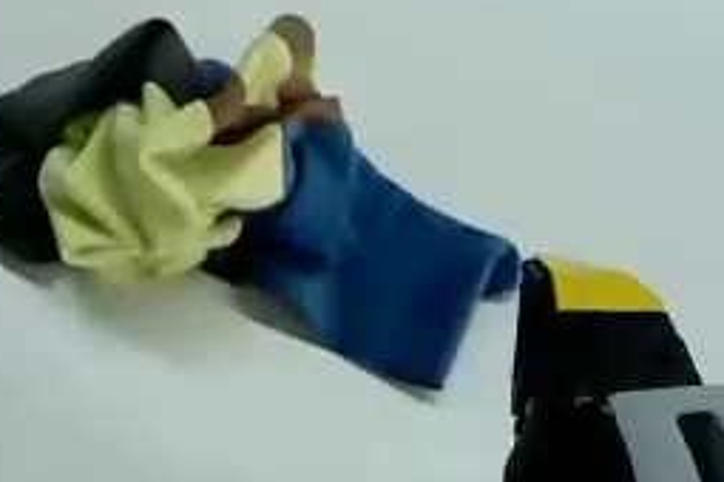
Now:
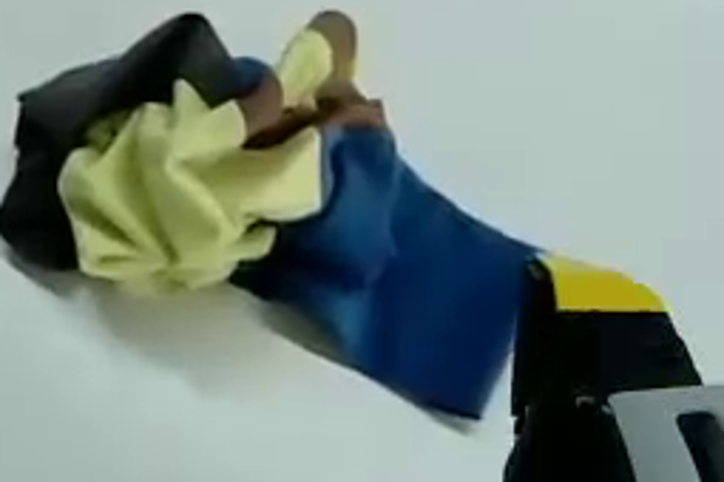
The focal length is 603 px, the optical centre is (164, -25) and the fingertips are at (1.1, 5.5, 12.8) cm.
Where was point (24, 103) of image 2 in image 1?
out of view
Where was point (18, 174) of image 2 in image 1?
out of view
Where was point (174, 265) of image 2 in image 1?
[149, 252]
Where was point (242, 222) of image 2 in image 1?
[212, 213]
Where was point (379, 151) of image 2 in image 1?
[337, 144]
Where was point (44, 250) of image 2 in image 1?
[24, 245]
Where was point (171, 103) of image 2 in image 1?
[141, 103]
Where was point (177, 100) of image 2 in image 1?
[147, 101]
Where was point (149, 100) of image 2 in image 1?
[120, 101]
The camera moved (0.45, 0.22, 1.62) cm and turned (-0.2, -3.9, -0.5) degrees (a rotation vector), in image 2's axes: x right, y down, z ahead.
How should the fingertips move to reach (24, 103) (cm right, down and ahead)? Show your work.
Match in image 1: out of view, so can't triangulate
Depth by eye ≈ 30.6 cm
Right of the camera ≈ -7.4 cm
Down from the camera ≈ 6.8 cm
Offset = (right, down, depth) - fingertips = (-7.4, 6.8, 30.6) - (1.1, 5.5, 12.8) = (-8.5, 1.3, 17.8) cm
Would the fingertips close on that exact spot? no
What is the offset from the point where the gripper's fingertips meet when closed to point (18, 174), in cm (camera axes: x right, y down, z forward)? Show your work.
Match in image 1: out of view, so can't triangulate
Depth by eye ≈ 27.6 cm
Right of the camera ≈ -7.1 cm
Down from the camera ≈ 9.7 cm
Offset = (right, down, depth) - fingertips = (-7.1, 9.7, 27.6) - (1.1, 5.5, 12.8) = (-8.2, 4.2, 14.8) cm
Would the fingertips close on that exact spot? no
